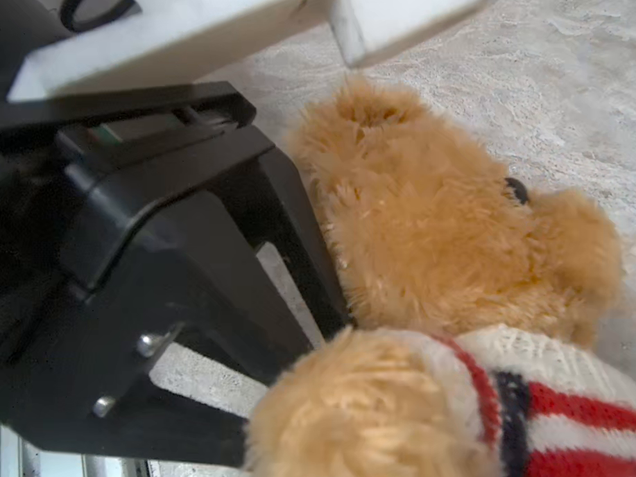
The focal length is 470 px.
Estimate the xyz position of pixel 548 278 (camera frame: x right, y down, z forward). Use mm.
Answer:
(71, 12, 135)

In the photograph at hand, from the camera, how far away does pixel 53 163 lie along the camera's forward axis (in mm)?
99

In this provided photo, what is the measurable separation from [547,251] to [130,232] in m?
0.12

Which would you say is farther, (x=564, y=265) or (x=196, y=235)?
(x=564, y=265)

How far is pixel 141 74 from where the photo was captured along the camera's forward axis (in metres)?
0.11

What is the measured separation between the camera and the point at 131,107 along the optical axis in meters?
0.12

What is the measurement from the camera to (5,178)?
87 millimetres

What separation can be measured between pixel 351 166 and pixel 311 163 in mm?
14

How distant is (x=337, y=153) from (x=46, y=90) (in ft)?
0.28

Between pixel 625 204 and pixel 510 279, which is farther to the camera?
pixel 625 204

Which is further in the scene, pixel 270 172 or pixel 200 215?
pixel 270 172

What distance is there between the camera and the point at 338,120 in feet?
0.56

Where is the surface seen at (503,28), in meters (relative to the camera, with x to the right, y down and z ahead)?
(0.171, -0.180, 0.411)

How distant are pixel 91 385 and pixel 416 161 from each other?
0.356 feet

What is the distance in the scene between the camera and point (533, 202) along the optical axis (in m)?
0.15

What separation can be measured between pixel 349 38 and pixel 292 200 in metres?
0.06

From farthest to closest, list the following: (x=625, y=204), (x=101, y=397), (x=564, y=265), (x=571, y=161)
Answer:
(x=571, y=161) → (x=625, y=204) → (x=564, y=265) → (x=101, y=397)

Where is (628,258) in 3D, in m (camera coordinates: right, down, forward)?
(0.181, 0.011, 0.249)

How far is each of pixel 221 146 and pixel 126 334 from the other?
0.05 m

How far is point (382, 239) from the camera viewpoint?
0.14 metres

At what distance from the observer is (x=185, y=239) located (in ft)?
0.34

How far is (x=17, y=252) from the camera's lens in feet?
0.33

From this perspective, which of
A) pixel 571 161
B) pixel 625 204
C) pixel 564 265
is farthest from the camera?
pixel 571 161
